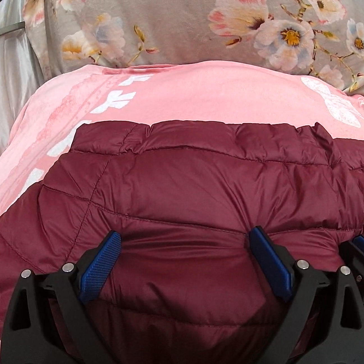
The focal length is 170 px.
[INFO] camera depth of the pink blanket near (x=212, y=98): 12.7 inches
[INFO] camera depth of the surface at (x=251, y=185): 4.7 inches
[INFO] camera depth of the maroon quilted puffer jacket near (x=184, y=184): 4.8 inches
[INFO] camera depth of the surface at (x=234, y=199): 4.6 inches
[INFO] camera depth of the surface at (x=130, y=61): 18.9 inches
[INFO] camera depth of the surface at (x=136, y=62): 19.0 inches
